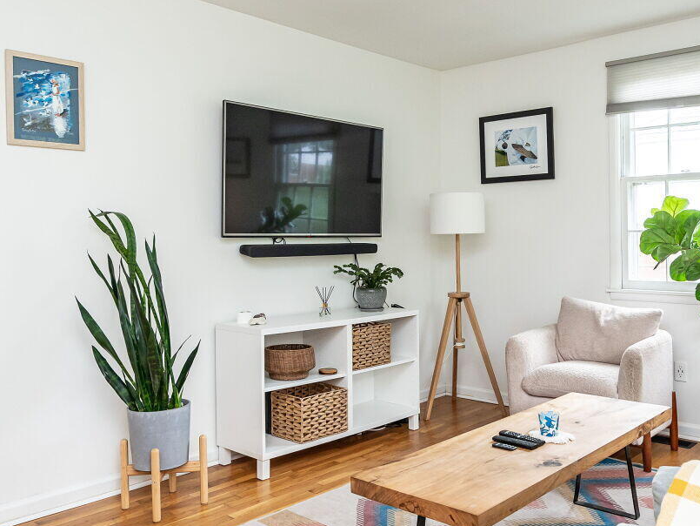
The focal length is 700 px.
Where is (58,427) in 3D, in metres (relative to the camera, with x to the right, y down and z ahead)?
(-1.27, 0.72, 3.21)

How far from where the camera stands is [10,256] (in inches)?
121

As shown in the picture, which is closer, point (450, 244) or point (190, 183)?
point (190, 183)

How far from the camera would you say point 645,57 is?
4.04 m

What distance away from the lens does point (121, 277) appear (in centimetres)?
338

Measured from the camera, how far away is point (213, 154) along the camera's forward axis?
12.5ft

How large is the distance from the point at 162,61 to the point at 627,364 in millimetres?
2736

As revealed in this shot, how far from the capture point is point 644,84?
4.07 m

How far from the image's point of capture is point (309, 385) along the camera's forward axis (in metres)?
4.06

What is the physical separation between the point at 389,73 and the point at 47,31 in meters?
2.24

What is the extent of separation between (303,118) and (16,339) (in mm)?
1865

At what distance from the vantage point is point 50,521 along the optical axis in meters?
3.04

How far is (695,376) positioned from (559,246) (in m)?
1.19

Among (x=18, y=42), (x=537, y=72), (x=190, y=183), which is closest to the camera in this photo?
(x=18, y=42)

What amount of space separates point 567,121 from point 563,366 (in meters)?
1.65

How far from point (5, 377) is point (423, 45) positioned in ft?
9.95

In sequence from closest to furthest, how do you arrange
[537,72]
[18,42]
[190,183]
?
[18,42], [190,183], [537,72]

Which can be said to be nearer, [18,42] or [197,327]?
[18,42]

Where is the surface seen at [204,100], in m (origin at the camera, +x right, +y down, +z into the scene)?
(-0.73, -0.83, 3.78)

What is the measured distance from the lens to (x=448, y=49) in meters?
4.61

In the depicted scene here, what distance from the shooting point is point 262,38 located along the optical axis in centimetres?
406

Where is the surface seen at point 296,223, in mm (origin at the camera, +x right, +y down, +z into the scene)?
(-297, -220, 4073)

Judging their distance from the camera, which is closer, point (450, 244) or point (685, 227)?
point (685, 227)
